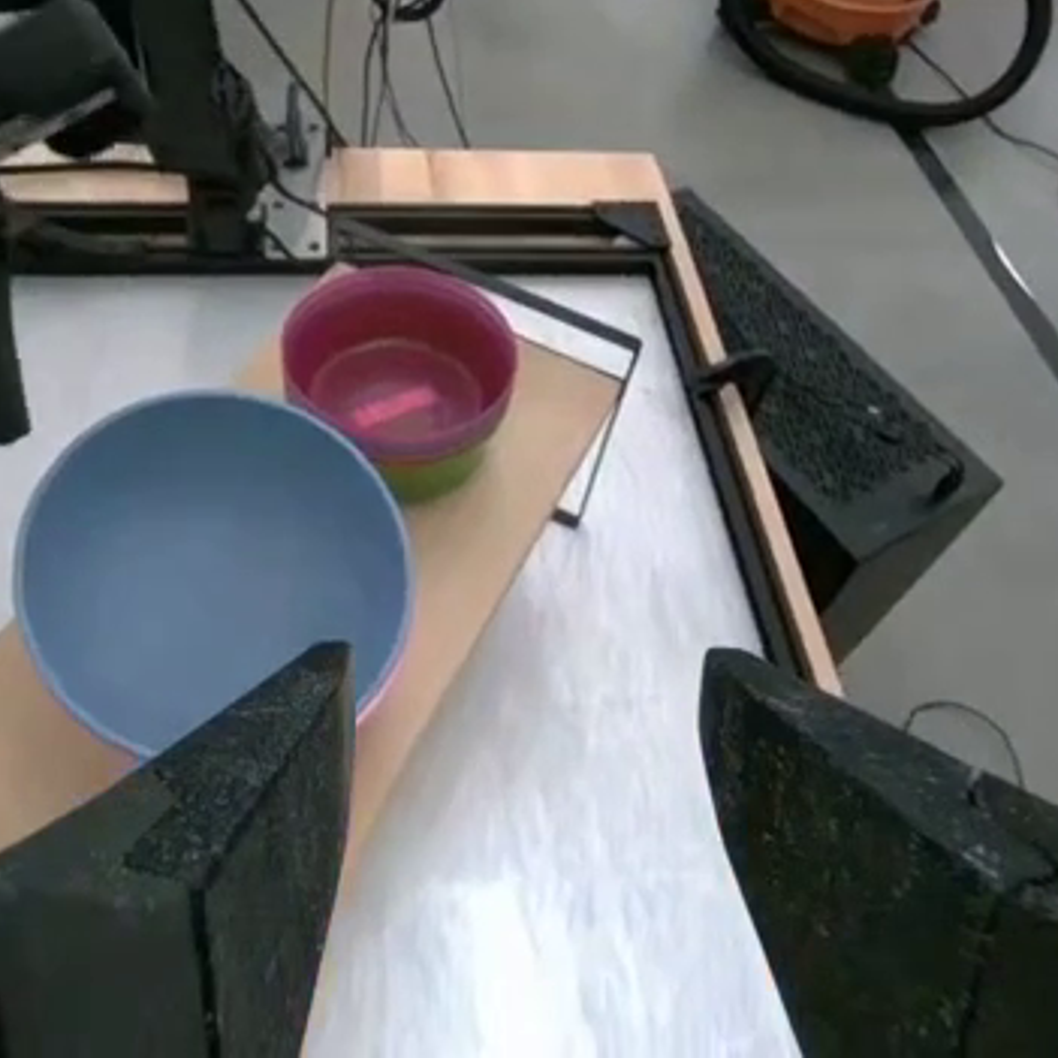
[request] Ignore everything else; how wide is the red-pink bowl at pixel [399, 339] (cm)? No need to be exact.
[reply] 12 centimeters.
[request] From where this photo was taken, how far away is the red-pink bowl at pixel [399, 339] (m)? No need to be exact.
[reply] 0.55 meters.
